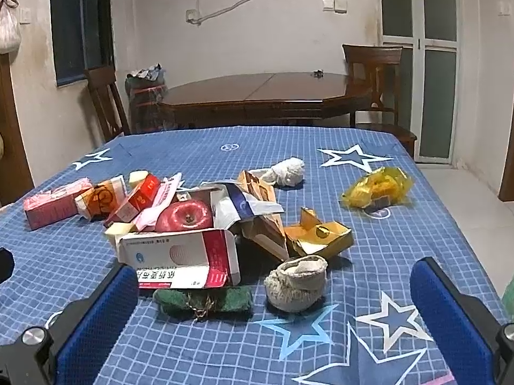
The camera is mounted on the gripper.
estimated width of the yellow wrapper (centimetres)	5.2
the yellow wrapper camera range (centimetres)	45.7
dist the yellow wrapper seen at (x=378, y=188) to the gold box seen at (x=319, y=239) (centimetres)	16.0
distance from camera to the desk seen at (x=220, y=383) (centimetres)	22.0
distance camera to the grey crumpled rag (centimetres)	28.1
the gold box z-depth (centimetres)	34.3
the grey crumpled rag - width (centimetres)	5.8
